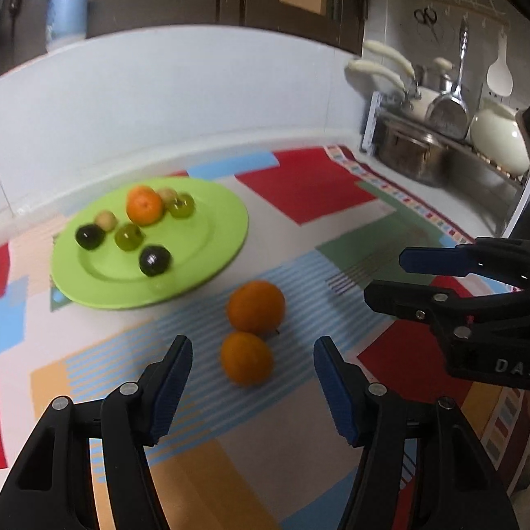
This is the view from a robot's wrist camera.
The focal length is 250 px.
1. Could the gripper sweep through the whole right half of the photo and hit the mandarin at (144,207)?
no
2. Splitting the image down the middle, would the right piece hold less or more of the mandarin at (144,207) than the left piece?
less
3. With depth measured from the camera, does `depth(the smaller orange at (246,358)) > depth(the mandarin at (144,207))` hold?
no
